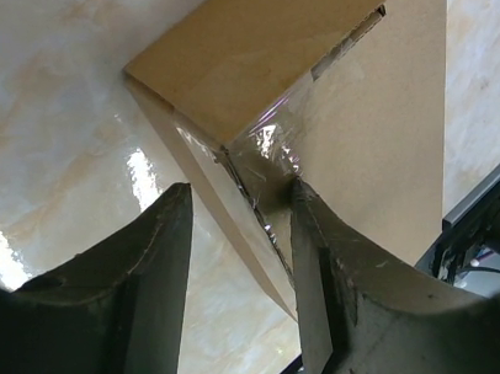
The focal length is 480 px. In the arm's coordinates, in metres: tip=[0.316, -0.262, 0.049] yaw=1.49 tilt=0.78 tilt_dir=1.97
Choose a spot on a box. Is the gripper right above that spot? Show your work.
Box: pixel (304, 70)
Spot straight below the gripper: (238, 194)
Offset right in the image ≈ 0.011 m
Offset up in the image ≈ 0.043 m
Image right, in the arm's axes = (cos(yaw), sin(yaw)) = (cos(1.49), sin(1.49)) = (0.081, 0.997)
Image up, in the arm's axes = (-sin(yaw), cos(yaw)) = (-0.997, 0.081)
Move = offset right × image right + offset up × image up = 0.011 × (0.081, 0.997) + 0.043 × (-0.997, 0.081) = (-0.042, 0.014) m
New position = tip + move = (0.316, -0.262) + (-0.042, 0.014) = (0.274, -0.248) m
Length of the move = √((-0.042)² + 0.014²) = 0.044 m
Lined up (within 0.02 m)? 0.044 ≥ 0.02, so no
